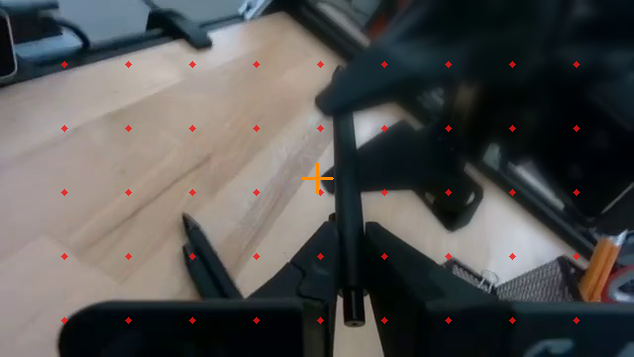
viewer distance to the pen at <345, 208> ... 0.115m
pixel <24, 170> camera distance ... 0.176m
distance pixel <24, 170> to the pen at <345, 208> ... 0.184m
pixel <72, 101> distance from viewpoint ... 0.216m
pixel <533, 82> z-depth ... 0.141m
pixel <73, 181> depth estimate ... 0.185m
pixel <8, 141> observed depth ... 0.180m
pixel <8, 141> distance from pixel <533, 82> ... 0.276m
